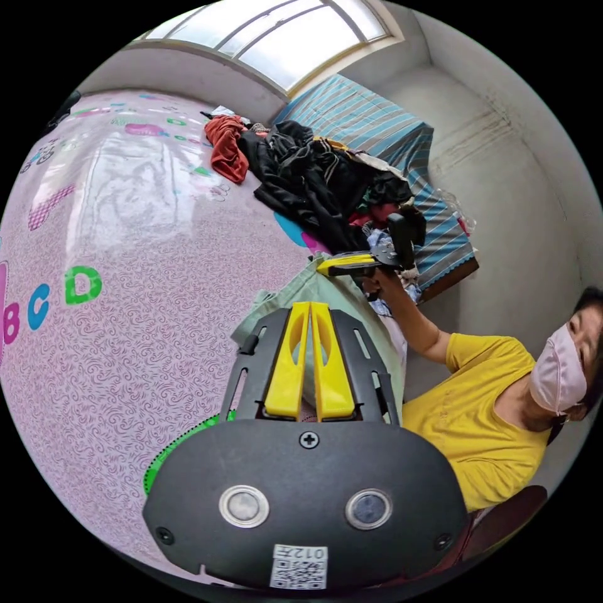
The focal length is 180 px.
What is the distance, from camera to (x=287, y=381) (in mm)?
72

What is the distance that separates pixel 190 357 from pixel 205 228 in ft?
0.76

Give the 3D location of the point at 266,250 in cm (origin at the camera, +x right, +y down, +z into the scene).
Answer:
(-8.1, -12.3, 37.3)

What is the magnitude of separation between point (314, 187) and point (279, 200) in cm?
17.3

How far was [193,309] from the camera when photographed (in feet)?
0.68

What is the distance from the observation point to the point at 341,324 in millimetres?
102

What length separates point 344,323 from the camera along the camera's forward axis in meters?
0.10

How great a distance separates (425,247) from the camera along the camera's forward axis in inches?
46.15

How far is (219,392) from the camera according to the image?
7.04 inches

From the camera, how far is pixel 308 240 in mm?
536

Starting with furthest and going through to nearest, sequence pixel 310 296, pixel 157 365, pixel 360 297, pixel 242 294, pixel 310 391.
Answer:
1. pixel 360 297
2. pixel 310 296
3. pixel 242 294
4. pixel 310 391
5. pixel 157 365

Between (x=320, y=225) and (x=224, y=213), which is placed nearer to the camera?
(x=224, y=213)

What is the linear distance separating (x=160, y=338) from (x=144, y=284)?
0.242 ft

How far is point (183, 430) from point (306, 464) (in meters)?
0.17

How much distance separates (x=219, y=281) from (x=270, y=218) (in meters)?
0.29

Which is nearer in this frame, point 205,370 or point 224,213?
point 205,370

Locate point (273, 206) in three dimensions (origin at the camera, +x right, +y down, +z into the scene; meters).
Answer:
(-0.089, -0.303, 0.485)

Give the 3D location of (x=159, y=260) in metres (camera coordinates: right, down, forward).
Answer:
(-0.198, -0.064, 0.193)

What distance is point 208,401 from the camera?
16.5 centimetres

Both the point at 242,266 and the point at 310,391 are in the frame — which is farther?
the point at 242,266

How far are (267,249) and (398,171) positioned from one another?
108.4cm

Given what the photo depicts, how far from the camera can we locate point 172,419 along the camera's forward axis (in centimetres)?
12.7

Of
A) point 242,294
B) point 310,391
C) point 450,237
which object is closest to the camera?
point 310,391
